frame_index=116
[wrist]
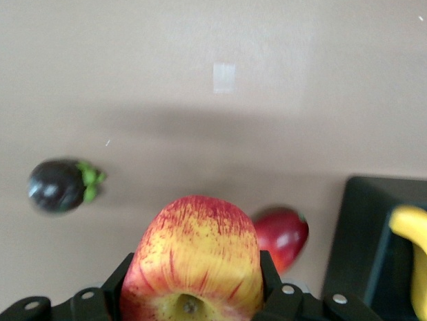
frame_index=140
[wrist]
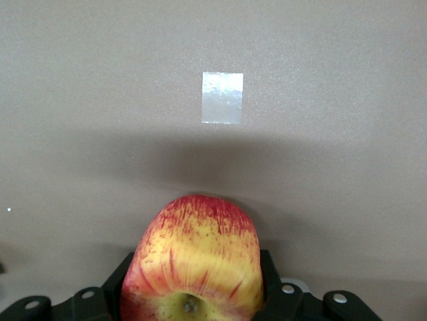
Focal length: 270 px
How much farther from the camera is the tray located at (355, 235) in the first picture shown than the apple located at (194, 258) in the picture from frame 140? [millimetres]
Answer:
187 mm.
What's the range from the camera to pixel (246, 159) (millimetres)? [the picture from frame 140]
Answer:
About 163 mm.
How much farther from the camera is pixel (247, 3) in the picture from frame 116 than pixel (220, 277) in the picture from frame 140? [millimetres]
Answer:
173 mm.
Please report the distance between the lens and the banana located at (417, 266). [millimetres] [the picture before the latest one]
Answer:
About 349 mm.
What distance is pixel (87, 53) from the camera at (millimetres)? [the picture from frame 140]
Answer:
About 158 mm.
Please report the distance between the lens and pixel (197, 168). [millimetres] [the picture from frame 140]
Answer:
About 166 mm.
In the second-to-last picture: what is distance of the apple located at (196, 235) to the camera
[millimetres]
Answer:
About 115 mm.
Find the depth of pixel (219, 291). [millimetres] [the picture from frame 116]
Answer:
About 106 mm.
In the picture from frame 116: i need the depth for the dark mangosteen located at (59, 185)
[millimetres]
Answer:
About 282 mm.
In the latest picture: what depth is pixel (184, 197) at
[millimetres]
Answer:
About 146 mm.
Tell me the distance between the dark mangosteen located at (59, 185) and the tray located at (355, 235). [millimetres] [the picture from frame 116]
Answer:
About 325 mm.
